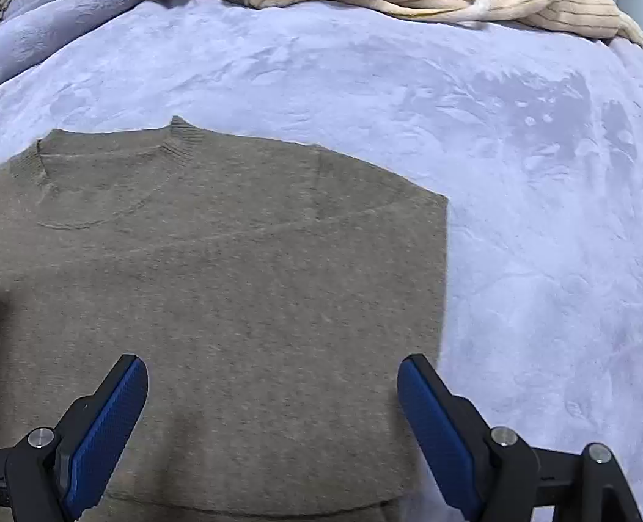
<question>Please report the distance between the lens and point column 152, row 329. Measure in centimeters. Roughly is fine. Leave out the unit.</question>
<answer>17</answer>
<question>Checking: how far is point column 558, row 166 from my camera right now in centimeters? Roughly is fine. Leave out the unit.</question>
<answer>23</answer>
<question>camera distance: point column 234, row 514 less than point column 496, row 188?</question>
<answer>Yes.</answer>
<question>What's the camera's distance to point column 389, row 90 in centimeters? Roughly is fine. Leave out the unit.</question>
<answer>26</answer>
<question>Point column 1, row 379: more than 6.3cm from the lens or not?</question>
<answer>Yes.</answer>
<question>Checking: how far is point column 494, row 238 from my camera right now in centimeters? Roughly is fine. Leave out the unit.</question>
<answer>20</answer>
